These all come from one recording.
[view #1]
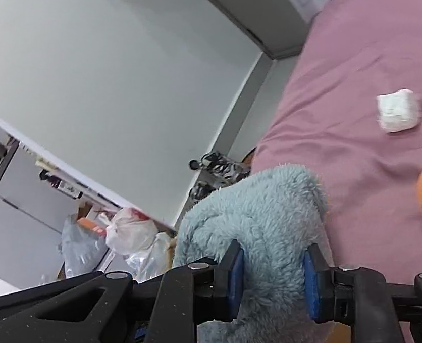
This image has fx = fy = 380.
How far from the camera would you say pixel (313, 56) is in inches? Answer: 22.1 inches
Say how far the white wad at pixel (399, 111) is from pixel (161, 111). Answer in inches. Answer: 46.9 inches
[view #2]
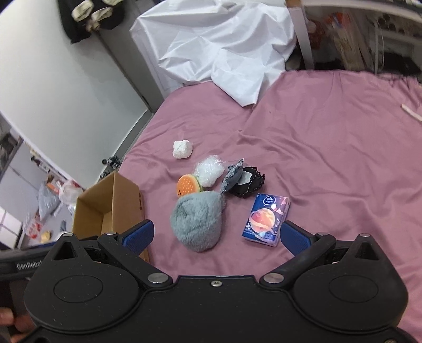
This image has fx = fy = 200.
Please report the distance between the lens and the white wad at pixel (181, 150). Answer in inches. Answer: 17.3 inches
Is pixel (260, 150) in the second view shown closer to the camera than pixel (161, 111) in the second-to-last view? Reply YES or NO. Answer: YES
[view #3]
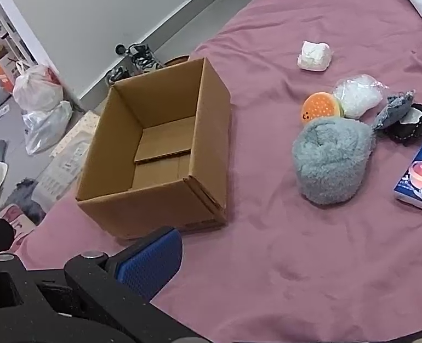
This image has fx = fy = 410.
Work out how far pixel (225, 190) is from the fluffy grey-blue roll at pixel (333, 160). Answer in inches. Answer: 5.4 inches
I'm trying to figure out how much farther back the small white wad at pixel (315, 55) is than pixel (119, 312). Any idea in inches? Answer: 18.4 inches
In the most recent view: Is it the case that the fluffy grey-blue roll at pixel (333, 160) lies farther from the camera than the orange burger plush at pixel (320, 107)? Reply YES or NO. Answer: NO
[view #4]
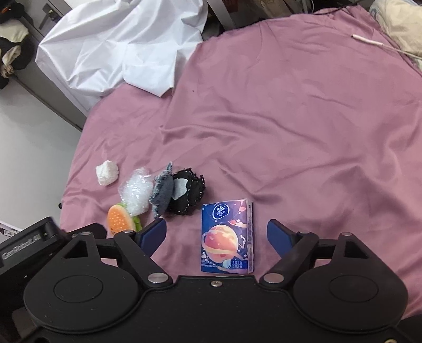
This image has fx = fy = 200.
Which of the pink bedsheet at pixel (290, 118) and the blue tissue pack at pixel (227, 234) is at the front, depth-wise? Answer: the blue tissue pack
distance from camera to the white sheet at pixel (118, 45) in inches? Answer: 19.9 inches
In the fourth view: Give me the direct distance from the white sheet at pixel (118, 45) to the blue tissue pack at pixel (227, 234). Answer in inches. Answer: 26.9 inches
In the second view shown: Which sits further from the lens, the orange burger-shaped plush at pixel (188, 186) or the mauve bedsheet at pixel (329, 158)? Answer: the orange burger-shaped plush
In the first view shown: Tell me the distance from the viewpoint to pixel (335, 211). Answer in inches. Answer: 14.8 inches
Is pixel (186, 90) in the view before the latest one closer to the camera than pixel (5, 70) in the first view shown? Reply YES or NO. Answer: YES
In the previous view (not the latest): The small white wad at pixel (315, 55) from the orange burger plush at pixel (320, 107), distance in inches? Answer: 4.6 inches
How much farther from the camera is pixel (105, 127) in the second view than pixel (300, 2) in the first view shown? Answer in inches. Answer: 21.3 inches
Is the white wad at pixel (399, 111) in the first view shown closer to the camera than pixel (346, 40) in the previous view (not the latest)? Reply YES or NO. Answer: YES
